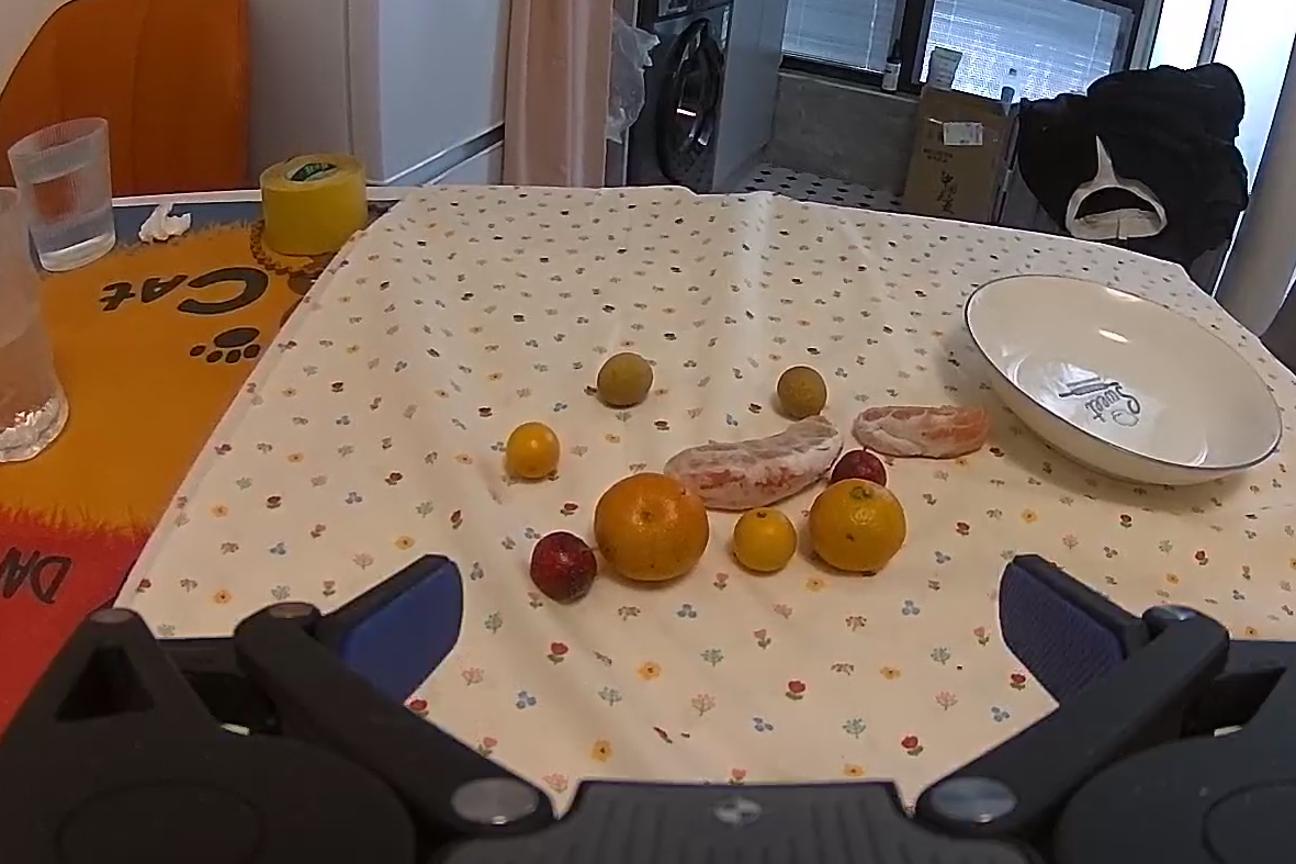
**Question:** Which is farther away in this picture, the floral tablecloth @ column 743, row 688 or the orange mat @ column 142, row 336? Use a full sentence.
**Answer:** Comparing how far the floral tablecloth @ column 743, row 688 and the orange mat @ column 142, row 336 are from the camera, the farther is the orange mat.

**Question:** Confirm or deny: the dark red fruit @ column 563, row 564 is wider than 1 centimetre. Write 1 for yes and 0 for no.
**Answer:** 1

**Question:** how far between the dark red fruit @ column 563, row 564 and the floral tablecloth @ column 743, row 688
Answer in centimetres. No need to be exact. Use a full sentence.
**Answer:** A string stretched from the dark red fruit @ column 563, row 564 to the floral tablecloth @ column 743, row 688 would measure 8 centimetres.

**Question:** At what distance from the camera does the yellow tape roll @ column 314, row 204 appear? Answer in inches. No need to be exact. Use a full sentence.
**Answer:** From the viewpoint of this photo, the yellow tape roll @ column 314, row 204 is 20 inches away.

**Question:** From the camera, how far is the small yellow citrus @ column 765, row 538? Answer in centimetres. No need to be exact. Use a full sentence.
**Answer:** Looking through the camera, the small yellow citrus @ column 765, row 538 is about 32 centimetres away.

